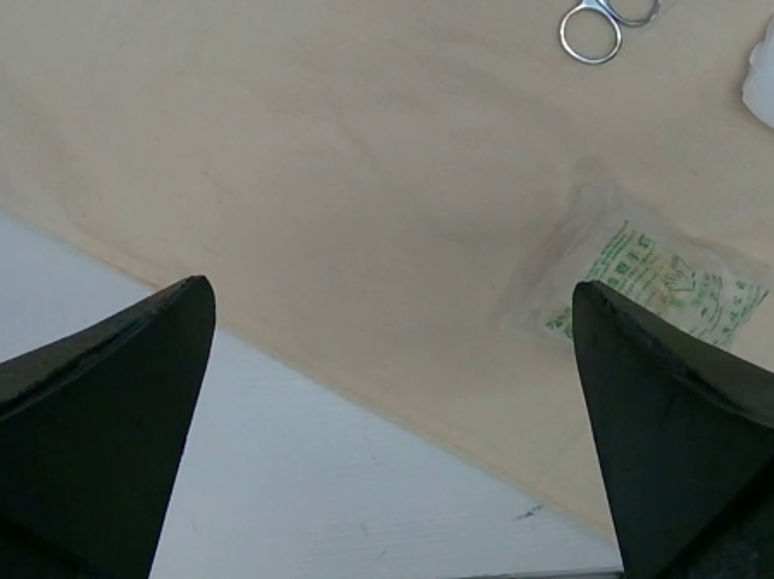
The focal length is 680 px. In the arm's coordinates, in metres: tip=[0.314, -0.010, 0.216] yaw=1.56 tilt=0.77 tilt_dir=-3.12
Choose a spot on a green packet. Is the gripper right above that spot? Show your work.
Green packet: pixel (611, 240)
Spot straight below the gripper: (425, 204)
Offset right in the picture ≈ 0.087 m
Offset up in the picture ≈ -0.013 m
Picture right, in the arm's axes = (cos(yaw), sin(yaw)) = (cos(1.56), sin(1.56)) = (0.011, 1.000)
Picture up, in the arm's axes = (-sin(yaw), cos(yaw)) = (-1.000, 0.011)
Move = offset right · picture right + offset up · picture up = 0.087 · (0.011, 1.000) + (-0.013) · (-1.000, 0.011) = (0.014, 0.087) m
New position = tip + move = (0.314, -0.010) + (0.014, 0.087) = (0.328, 0.077) m
Distance to move = √(0.014² + 0.087²) = 0.088 m
Lined up (within 0.02 m)? 0.088 ≥ 0.02, so no
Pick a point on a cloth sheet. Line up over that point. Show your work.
Cloth sheet: pixel (223, 35)
Spot straight below the gripper: (425, 204)
Offset right in the picture ≈ -0.101 m
Offset up in the picture ≈ 0.084 m
Picture right, in the arm's axes = (cos(yaw), sin(yaw)) = (cos(1.56), sin(1.56)) = (0.011, 1.000)
Picture up, in the arm's axes = (-sin(yaw), cos(yaw)) = (-1.000, 0.011)
Move = offset right · picture right + offset up · picture up = -0.101 · (0.011, 1.000) + 0.084 · (-1.000, 0.011) = (-0.085, -0.100) m
New position = tip + move = (0.314, -0.010) + (-0.085, -0.100) = (0.229, -0.110) m
Distance to move = √((-0.085)² + (-0.100)²) = 0.131 m
Lined up to begin with (within 0.02 m)? 0.131 ≥ 0.02, so no
